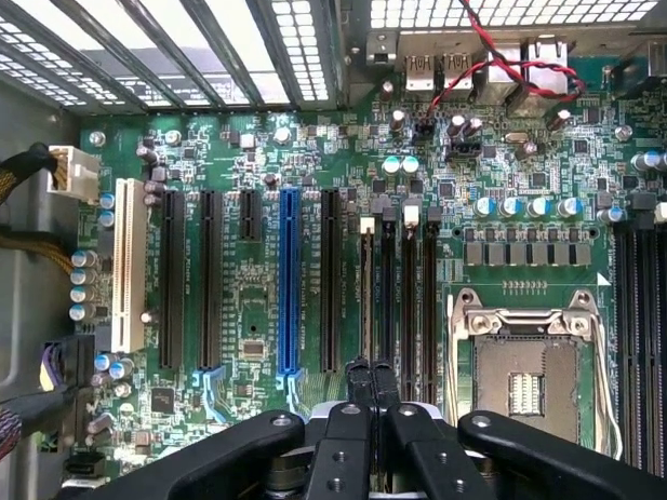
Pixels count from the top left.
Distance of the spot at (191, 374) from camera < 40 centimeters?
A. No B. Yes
B
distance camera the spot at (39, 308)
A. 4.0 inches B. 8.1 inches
B
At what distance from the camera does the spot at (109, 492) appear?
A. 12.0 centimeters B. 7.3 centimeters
B
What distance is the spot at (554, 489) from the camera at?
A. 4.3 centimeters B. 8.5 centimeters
B
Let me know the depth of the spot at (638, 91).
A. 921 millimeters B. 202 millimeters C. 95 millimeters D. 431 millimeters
B
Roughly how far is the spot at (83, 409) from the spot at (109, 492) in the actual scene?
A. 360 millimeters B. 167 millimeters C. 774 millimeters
B
